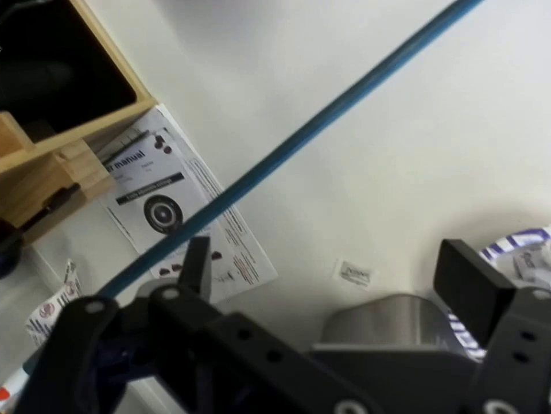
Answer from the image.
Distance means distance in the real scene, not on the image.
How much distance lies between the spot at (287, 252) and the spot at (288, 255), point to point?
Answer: approx 0.4 centimetres
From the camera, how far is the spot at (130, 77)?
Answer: 36.7 centimetres or so.
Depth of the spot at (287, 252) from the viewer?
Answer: About 41.3 centimetres.
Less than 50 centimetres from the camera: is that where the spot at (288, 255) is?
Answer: Yes.
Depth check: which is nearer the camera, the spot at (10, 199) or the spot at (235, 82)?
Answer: The spot at (10, 199).
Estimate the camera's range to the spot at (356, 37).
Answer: About 31.8 centimetres from the camera.
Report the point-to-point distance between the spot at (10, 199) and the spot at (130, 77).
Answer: Best guess: 15.2 centimetres.
